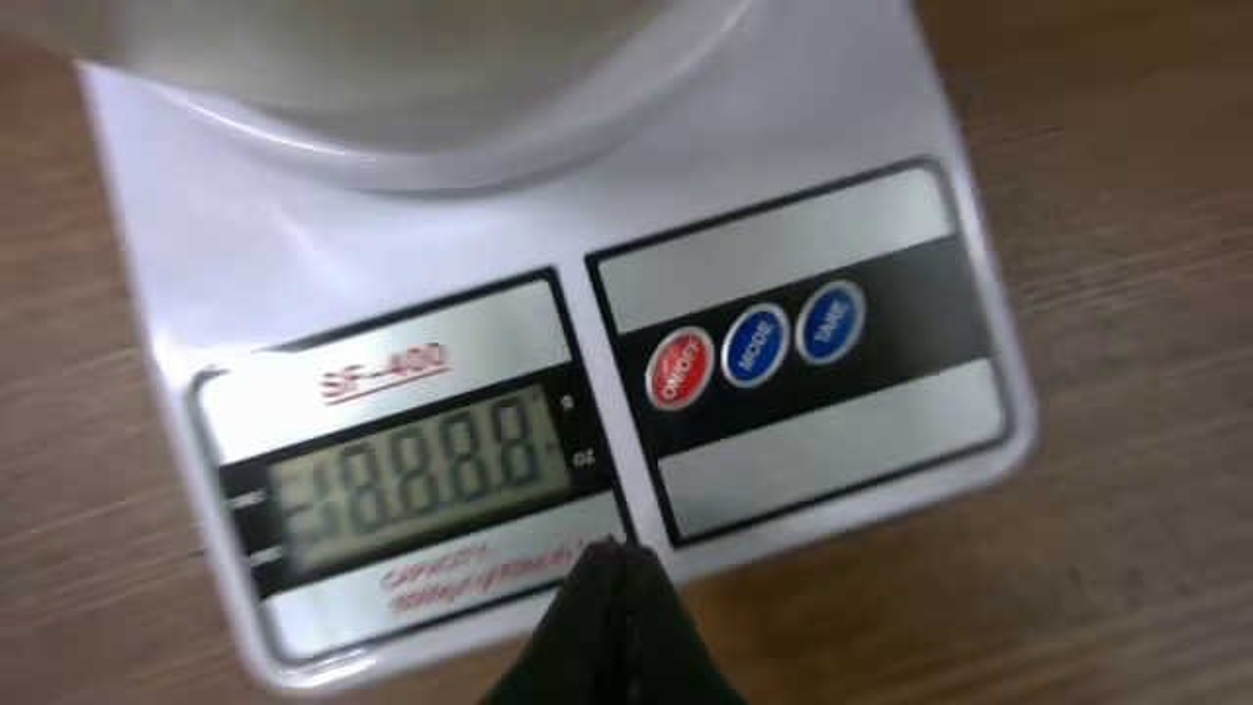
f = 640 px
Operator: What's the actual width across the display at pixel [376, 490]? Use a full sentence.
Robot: In reality, the display at pixel [376, 490] is 0.8 inches wide.
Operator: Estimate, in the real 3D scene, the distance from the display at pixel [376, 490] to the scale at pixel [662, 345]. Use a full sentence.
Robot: The Euclidean distance from the display at pixel [376, 490] to the scale at pixel [662, 345] measures 2.2 inches.
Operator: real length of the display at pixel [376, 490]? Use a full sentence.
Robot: The overall length of the display at pixel [376, 490] works out to 2.0 inches.
